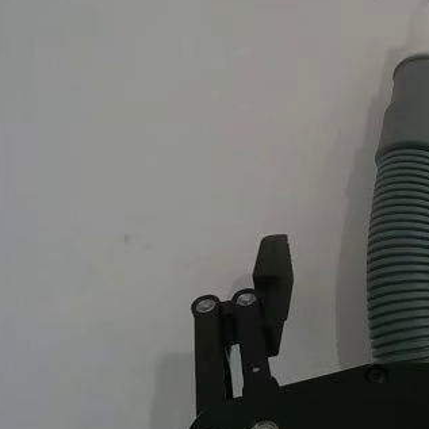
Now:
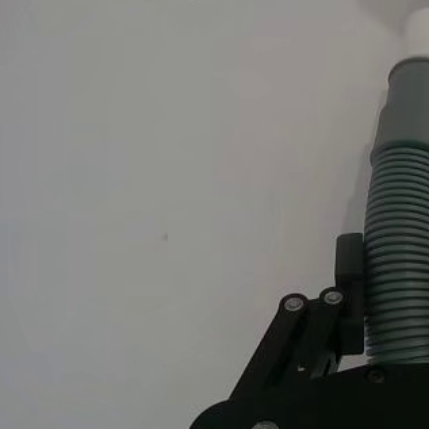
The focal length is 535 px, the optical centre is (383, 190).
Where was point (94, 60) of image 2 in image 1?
[116, 0]
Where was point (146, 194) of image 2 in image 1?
[144, 179]
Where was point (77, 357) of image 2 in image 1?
out of view
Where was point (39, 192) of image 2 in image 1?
[0, 141]
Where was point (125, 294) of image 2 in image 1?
[81, 307]
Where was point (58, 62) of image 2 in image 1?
out of view
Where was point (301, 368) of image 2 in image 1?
on the gripper
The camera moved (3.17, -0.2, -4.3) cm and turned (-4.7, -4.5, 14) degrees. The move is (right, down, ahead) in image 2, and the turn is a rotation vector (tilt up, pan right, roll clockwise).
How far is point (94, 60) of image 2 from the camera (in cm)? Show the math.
In image 1: (116, 0)
Lens distortion: small
With the camera's turn undone = (116, 0) rotated by (4.7, 4.5, -14) degrees = (118, 23)
Shift in y = 23 - 60 = -37 px
Pixels from centre = 23 - 190 = -167 px
Depth = (focal length * move down - pixels from centre * move ahead) / shift = (535 * (-0.2) - (-167) * (-4.3)) / (-37) = (-107 - 718.1) / (-37) = -825.1 / (-37) = 22.3 cm
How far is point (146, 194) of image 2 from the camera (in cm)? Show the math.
In image 1: (144, 179)
Lens distortion: small
With the camera's turn undone = (144, 179) rotated by (4.7, 4.5, -14) degrees = (191, 188)
Shift in x = 191 - 146 = 45 px
Pixels from centre = 191 - 383 = -192 px
Depth = (focal length * move right - pixels from centre * move ahead) / shift = (535 * 3.17 - (-192) * (-4.3)) / 45 = (1695.95 - 825.6) / 45 = 870.35 / 45 = 19.3 cm
